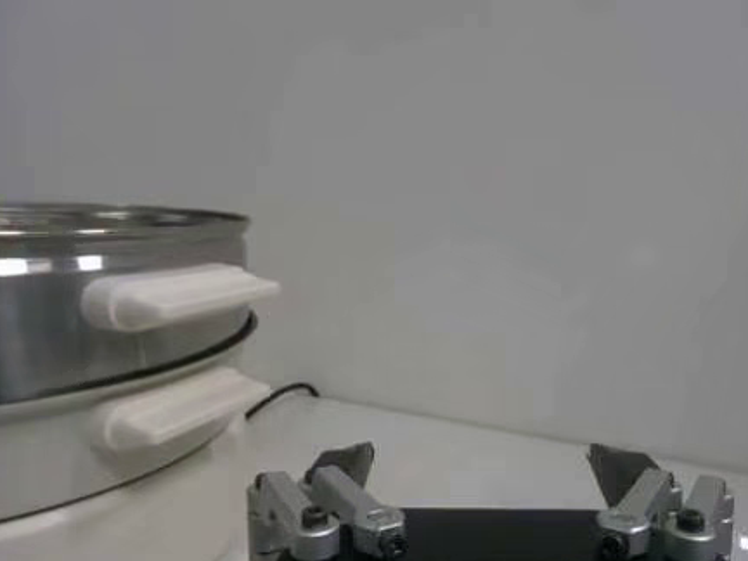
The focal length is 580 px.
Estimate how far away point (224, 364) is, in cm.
33.6
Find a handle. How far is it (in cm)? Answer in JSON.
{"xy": [144, 302], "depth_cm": 25.2}
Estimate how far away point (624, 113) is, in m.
0.518
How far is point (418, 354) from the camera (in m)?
0.641
